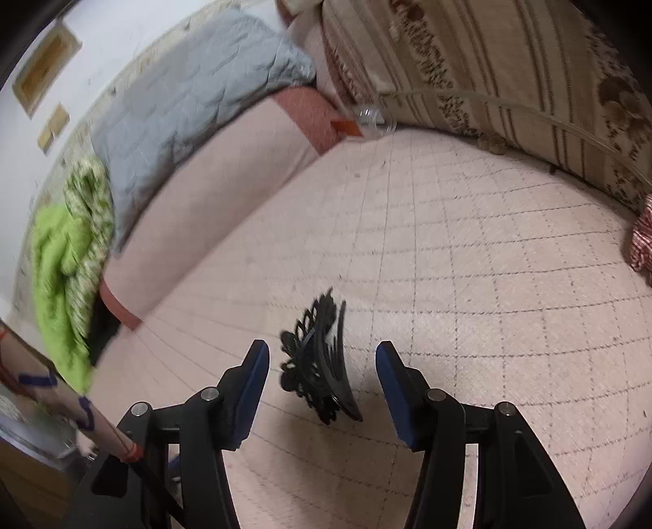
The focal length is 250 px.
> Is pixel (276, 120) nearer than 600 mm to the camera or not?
yes
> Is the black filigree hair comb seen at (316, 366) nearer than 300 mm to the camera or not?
yes
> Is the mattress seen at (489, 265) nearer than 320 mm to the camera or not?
yes
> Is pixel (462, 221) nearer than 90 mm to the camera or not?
no
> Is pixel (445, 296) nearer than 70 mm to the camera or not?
no
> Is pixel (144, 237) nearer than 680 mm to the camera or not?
yes
